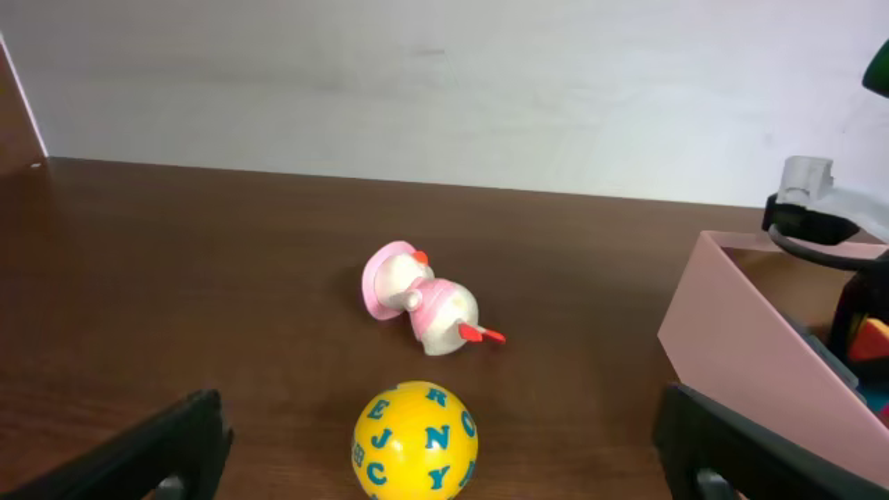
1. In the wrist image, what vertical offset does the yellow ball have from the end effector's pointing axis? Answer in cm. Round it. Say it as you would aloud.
down: eleven centimetres
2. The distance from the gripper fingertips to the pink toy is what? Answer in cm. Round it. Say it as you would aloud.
twenty-six centimetres
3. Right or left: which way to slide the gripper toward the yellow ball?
left
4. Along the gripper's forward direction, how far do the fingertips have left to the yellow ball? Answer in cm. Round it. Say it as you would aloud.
nine centimetres
